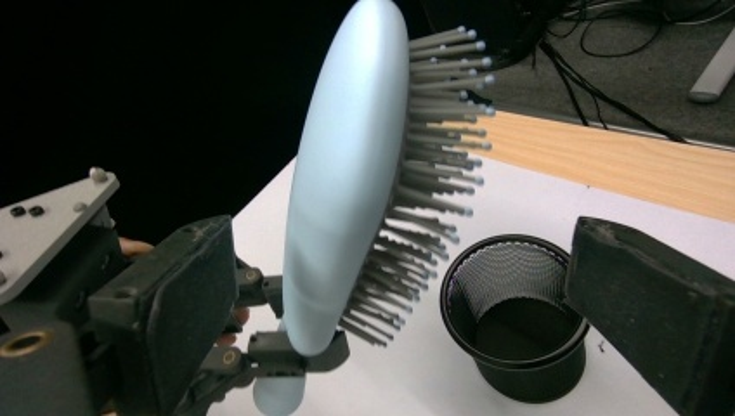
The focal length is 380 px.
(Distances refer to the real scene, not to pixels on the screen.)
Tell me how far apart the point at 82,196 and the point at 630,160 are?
46.2 centimetres

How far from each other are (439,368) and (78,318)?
0.26 metres

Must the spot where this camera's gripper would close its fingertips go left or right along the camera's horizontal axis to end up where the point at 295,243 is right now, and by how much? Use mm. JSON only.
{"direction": "left", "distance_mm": 30}

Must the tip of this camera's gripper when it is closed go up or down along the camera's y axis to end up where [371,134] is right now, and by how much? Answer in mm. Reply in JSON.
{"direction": "up", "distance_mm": 25}

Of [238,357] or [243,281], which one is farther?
[243,281]

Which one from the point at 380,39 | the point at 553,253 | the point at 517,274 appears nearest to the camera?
the point at 380,39

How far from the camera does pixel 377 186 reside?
9.9cm

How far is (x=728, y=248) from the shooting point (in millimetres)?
288

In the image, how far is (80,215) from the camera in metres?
0.14

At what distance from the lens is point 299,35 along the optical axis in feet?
4.00

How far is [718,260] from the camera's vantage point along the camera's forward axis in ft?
0.94

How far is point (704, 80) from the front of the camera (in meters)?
1.12

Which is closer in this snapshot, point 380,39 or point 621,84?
point 380,39

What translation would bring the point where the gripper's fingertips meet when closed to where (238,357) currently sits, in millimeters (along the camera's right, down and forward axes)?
(-62, 56, 42)

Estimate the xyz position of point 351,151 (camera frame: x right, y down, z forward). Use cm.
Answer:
(-0.4, -1.4, 9.5)

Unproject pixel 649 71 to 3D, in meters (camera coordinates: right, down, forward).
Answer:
(0.960, -0.460, 1.270)

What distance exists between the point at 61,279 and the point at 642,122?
1.44 meters

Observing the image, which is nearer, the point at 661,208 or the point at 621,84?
the point at 661,208

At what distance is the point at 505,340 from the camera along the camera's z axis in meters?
0.30

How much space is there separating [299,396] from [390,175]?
15.3 centimetres

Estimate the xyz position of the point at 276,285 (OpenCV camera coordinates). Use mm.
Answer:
(-44, 38, 185)

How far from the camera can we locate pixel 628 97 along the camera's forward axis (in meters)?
1.24

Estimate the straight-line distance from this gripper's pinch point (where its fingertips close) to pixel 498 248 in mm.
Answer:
177

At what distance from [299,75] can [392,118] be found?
1262 millimetres

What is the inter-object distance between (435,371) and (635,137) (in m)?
0.33

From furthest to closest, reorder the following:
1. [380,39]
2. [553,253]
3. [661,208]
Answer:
[661,208] > [553,253] > [380,39]

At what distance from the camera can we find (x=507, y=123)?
498mm
